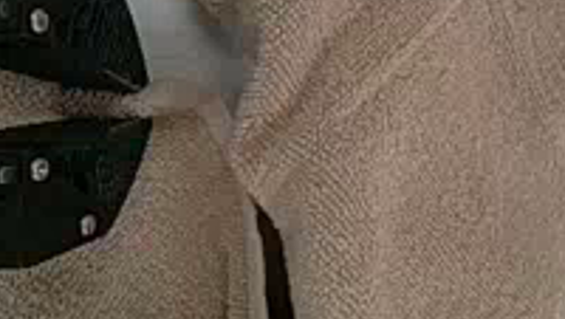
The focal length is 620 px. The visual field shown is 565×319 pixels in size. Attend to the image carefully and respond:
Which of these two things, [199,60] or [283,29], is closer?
[283,29]

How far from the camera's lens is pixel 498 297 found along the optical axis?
231 millimetres

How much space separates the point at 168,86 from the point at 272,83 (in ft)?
0.12

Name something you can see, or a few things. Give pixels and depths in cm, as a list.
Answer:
- towel [478,80]: 22.5 cm

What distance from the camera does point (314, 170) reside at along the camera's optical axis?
191 mm

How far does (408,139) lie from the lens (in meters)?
0.21

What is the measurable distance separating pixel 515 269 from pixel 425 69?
0.09m

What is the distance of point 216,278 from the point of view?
22.5cm

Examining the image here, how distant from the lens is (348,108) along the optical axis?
19.4 centimetres

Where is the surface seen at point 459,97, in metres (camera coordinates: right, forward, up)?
(0.065, 0.221, 0.023)

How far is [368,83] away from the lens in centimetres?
19.6

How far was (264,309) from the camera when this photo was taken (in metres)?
0.22

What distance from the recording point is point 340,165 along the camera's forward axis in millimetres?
192

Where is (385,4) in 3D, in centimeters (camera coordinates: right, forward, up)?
(3.4, 19.8, 5.2)
